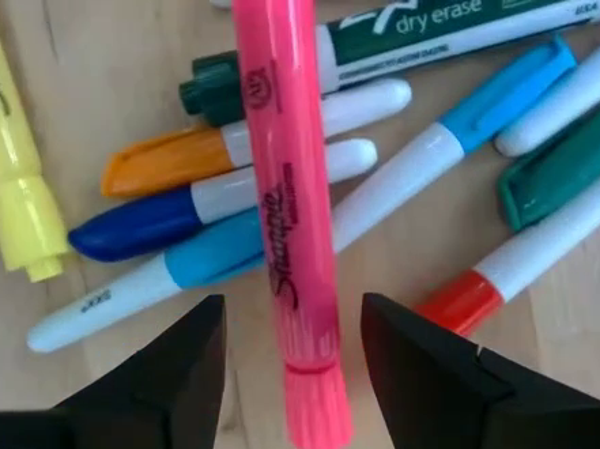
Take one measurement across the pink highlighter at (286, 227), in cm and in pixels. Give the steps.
Actual size ≈ 1.7 cm
Edges: (261, 230), (330, 223)
Size in pixels = √((330 - 261)² + (230 - 223)²) = 69 px
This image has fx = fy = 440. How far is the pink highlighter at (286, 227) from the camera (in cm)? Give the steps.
Distance from the camera = focal length × actual size / size in pixels = 440 × 1.7 / 69 = 10.8 cm
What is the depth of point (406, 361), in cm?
8.1
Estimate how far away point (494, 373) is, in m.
0.066
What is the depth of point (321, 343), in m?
0.111
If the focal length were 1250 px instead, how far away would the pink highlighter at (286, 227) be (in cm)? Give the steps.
Distance from the camera = focal length × actual size / size in pixels = 1250 × 1.7 / 69 = 30.8 cm
